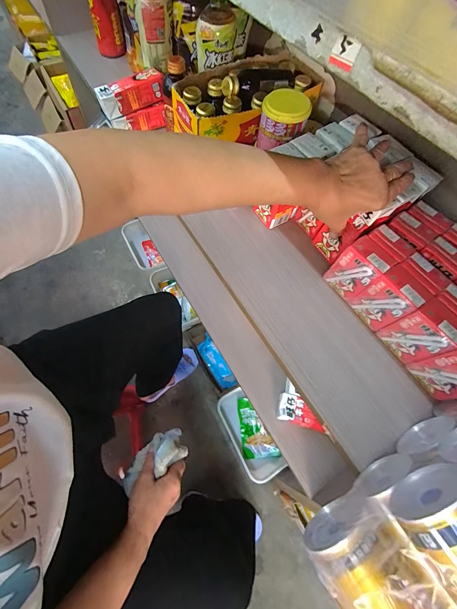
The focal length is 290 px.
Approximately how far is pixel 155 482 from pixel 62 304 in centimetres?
89.2

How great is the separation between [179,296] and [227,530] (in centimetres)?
60.8

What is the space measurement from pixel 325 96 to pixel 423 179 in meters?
0.218

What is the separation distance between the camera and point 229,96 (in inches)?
15.17

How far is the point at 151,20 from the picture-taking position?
15.15 inches

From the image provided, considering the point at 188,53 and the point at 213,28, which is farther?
the point at 188,53

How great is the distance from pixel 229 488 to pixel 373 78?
3.527 feet

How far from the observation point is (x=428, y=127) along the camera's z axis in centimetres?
11.2

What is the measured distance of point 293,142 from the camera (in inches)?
14.61

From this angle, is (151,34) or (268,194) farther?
(151,34)

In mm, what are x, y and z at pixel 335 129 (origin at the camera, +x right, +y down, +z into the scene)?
(147, -246, 377)

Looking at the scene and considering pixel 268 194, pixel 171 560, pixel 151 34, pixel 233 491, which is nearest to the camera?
pixel 268 194

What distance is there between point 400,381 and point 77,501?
28.91 inches

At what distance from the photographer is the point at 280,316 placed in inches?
16.03

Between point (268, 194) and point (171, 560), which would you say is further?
point (171, 560)

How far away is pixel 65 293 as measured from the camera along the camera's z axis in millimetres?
1106

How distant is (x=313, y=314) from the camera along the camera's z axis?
1.349 feet

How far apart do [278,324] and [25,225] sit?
12.39 inches

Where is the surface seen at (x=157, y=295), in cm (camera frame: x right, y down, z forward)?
(-16.9, -2.9, 66.2)

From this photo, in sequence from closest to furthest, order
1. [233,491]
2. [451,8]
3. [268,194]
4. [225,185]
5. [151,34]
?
1. [451,8]
2. [225,185]
3. [268,194]
4. [151,34]
5. [233,491]

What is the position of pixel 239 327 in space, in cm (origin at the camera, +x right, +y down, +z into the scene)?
(2.3, 4.7, 74.5)

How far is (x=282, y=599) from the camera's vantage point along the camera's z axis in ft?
2.977

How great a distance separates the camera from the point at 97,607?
365 millimetres
